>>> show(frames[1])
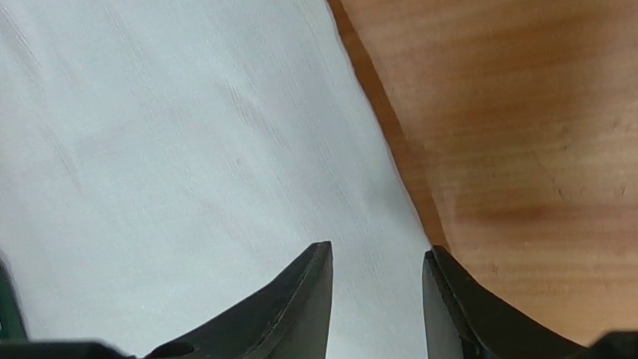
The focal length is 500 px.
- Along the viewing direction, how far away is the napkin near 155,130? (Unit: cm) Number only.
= 19.3
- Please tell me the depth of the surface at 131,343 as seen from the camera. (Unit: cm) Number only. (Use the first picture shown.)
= 26.2
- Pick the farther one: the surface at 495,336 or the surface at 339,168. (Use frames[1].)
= surface at 339,168
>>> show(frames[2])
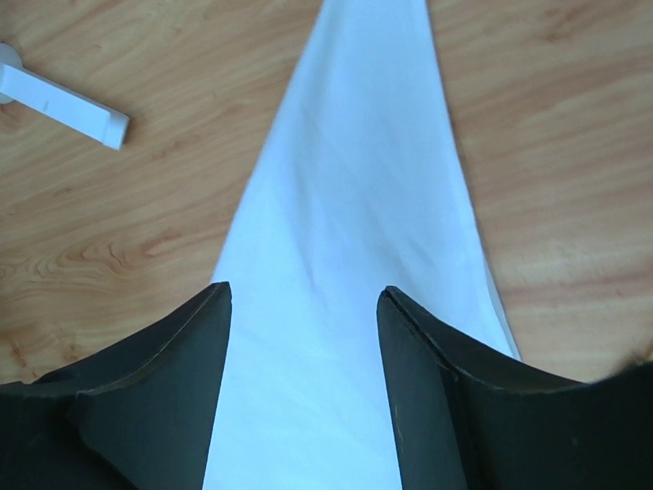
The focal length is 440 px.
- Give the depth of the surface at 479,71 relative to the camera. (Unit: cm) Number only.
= 30.4
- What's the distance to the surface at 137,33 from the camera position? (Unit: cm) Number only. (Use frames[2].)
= 38.2
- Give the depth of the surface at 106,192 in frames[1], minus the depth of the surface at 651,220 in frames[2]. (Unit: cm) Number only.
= -6.8
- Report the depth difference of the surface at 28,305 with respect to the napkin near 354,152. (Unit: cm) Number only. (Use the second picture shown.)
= 14.3
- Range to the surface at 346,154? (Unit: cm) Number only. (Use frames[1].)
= 16.3
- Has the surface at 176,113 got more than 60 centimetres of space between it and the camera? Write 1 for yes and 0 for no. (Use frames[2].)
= 0
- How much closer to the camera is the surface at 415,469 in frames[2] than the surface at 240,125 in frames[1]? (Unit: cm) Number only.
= 7.6
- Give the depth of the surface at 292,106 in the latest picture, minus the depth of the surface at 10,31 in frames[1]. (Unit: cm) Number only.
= 14.7
